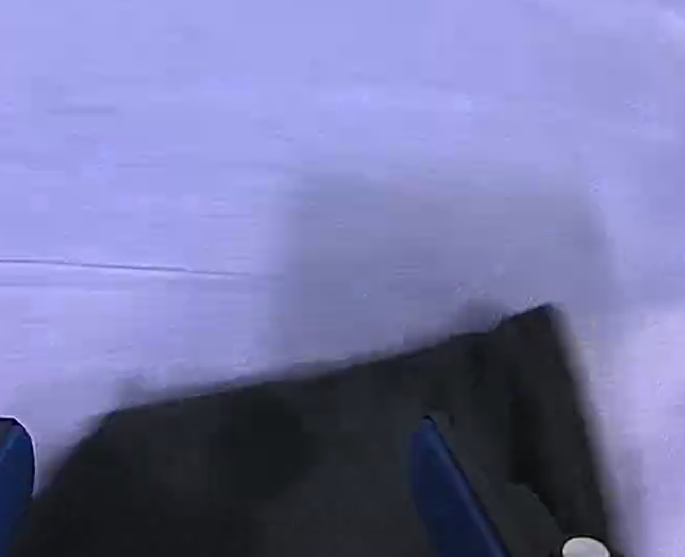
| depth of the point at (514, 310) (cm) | 19.0 |
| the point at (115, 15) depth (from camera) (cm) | 20.1 |
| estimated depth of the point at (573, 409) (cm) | 17.1 |
